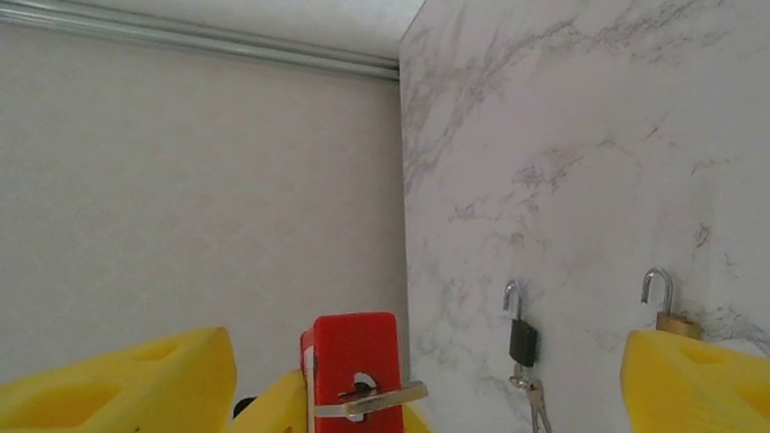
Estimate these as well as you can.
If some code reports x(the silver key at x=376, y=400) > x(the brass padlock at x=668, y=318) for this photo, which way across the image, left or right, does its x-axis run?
left
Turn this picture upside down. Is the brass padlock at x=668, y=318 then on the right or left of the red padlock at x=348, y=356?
left
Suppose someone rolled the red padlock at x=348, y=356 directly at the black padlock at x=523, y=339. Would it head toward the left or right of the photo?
right
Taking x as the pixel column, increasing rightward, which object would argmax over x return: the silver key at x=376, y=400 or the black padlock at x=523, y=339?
the black padlock
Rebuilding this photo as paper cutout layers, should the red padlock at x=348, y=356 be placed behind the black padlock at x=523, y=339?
no
